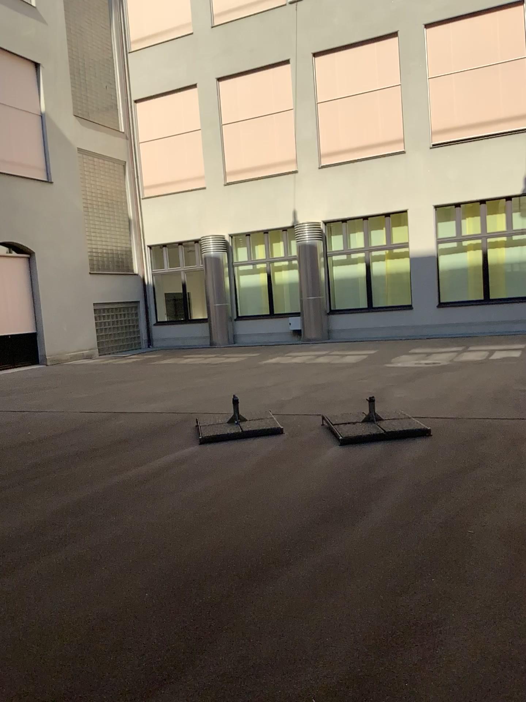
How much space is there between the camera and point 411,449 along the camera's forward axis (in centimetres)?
495

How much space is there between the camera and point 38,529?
3.98 m

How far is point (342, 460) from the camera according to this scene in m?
4.84

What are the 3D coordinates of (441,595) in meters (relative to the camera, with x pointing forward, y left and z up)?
(2.74, -0.83, -1.15)

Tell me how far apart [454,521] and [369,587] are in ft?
3.03

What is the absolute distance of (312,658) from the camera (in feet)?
7.79

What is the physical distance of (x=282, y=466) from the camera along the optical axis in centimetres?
485

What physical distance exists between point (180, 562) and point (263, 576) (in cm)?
52

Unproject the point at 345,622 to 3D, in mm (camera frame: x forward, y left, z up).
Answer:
(2598, -360, -1212)

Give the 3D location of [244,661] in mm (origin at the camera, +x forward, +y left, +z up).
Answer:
(2398, 83, -1276)

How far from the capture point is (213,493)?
438 centimetres

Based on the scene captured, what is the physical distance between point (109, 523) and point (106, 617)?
47.1 inches

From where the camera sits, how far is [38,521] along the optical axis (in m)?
4.12

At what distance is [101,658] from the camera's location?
2.51 metres

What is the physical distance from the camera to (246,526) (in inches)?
148
